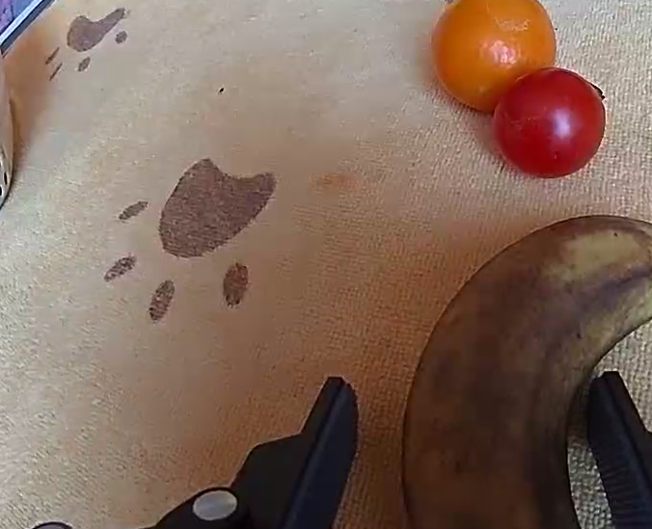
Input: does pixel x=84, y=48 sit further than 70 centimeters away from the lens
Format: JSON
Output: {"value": false}
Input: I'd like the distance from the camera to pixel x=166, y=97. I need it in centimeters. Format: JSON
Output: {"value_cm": 24.1}
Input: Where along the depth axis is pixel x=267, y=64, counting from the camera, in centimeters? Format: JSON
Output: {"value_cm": 22.8}
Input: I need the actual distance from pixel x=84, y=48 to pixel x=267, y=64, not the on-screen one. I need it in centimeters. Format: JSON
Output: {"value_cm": 14.8}
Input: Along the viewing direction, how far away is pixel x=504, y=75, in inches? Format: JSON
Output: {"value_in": 6.0}
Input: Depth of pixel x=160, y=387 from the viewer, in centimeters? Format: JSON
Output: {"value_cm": 15.8}
